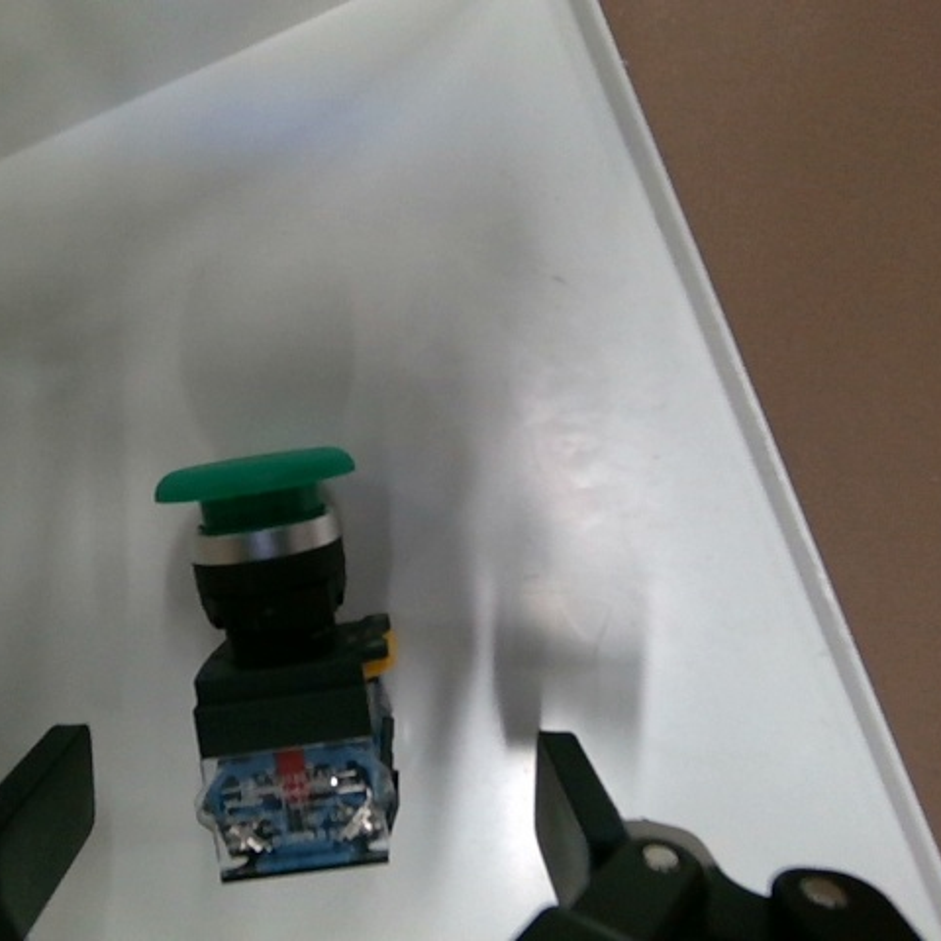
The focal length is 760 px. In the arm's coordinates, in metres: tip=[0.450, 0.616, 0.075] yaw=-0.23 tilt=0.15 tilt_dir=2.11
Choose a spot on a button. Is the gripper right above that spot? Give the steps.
Button: pixel (275, 647)
Where the gripper would land: (321, 749)
Gap right in the image: about -0.004 m
Gap up in the image: about 0.027 m
Image right, in the arm's axes = (cos(yaw), sin(yaw)) = (cos(-0.23), sin(-0.23)) = (0.974, -0.228)
Image up, in the arm's axes = (-sin(yaw), cos(yaw)) = (0.228, 0.974)
Move = gap right * image right + gap up * image up = -0.004 * (0.974, -0.228) + 0.027 * (0.228, 0.974) = (0.002, 0.027) m
Target = tip + move = (0.450, 0.616) + (0.002, 0.027) = (0.452, 0.643) m
Distance to move = sqrt(0.002^2 + 0.027^2) = 0.027 m
Lined up (within 0.02 m)? 0.027 >= 0.02, so no
